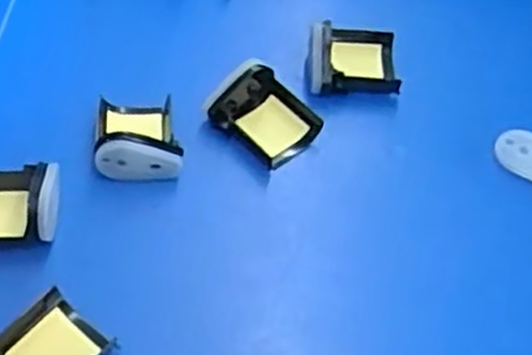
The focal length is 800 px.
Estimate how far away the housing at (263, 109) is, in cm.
35.0
